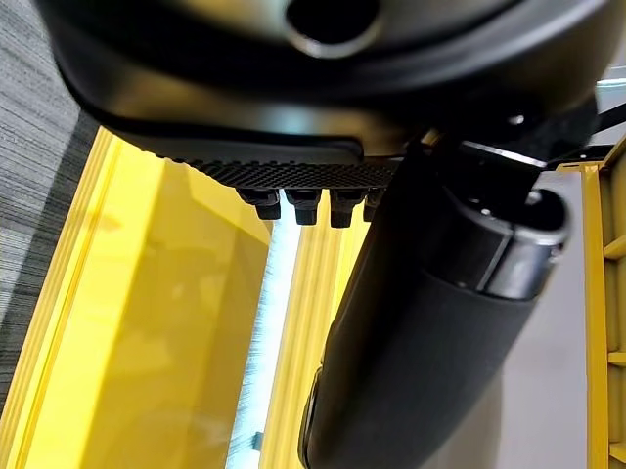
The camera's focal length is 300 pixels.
How far do you reckon the point at (113, 325) is from the point at (383, 185)? In cm, please. Answer in JSON. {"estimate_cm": 54.5}
How far do you reckon the point at (526, 291) is from the point at (155, 320)? In cm, please. Answer in JSON. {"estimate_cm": 58.6}
How far do you reckon the point at (263, 142) is from the point at (110, 405)? In cm, please. Answer in JSON. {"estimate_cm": 57.9}
The point at (110, 405) or the point at (263, 142), farther from camera? Answer in JSON. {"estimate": "point at (110, 405)"}
distance camera the point at (95, 446)
In cm, please. Answer in JSON. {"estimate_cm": 44.2}
How much distance separates the camera from the point at (113, 325)? In cm, please. Answer in JSON. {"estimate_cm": 47.5}
